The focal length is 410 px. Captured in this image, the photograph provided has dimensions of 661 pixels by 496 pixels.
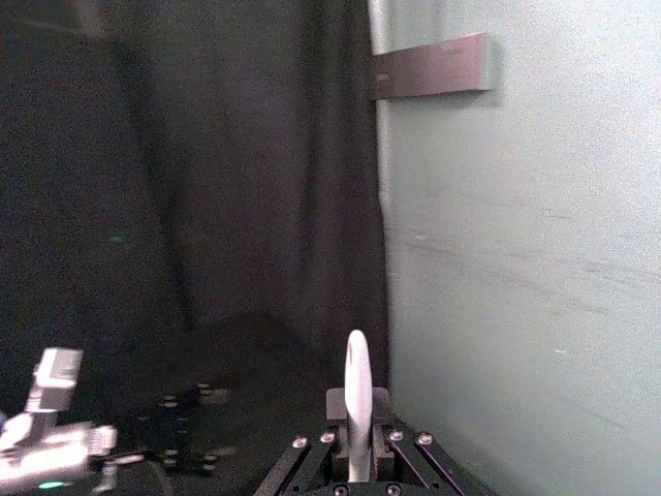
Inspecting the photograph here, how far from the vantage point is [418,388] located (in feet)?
3.424

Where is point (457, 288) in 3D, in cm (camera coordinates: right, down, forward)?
(26.6, 8.3, 85.2)

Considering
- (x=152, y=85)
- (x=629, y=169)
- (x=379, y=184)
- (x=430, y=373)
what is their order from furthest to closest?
(x=430, y=373)
(x=379, y=184)
(x=152, y=85)
(x=629, y=169)

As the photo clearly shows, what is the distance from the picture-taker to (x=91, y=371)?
756 mm

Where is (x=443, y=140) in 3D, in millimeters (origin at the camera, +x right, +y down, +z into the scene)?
(217, -209, 777)

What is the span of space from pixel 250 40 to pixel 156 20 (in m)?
0.160

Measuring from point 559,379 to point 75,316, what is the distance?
0.891 m

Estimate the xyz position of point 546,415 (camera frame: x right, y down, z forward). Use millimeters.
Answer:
(409, 315, 760)

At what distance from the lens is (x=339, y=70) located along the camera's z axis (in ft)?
2.630

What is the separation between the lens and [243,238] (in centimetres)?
85.8

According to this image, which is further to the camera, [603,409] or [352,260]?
[352,260]

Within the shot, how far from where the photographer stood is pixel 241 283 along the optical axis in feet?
2.905

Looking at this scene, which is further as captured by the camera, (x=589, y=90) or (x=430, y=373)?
(x=430, y=373)

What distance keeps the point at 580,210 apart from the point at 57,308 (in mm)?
904

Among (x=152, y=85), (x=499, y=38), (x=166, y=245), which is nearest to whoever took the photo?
(x=499, y=38)

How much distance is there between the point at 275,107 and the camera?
793mm

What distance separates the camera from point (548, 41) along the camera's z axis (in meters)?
0.587

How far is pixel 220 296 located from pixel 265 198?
0.756 feet

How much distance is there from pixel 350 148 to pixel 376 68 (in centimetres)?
16.3

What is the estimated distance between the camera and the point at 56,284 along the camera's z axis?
2.380ft

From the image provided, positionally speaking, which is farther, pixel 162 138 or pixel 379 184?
pixel 379 184

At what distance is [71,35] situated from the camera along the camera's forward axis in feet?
2.107

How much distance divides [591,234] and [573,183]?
8.1 centimetres
